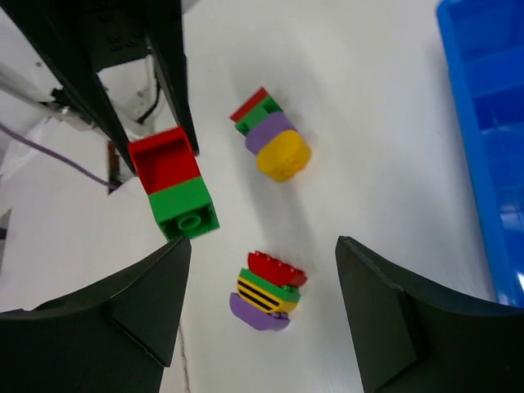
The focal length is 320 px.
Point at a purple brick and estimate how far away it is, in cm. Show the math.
Location: (275, 123)
Edges: (246, 145), (286, 119)
Size in the image = sqrt((286 - 246)**2 + (145 - 119)**2) = 48 px
Actual size ~ 6.2 cm
Distance = focal length * actual size / size in the image = 320 * 6.2 / 48 = 41.3 cm
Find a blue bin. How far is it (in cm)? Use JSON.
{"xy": [481, 30], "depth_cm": 29.1}
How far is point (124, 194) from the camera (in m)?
0.571
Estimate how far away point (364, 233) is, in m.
0.327
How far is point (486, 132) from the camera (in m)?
0.294
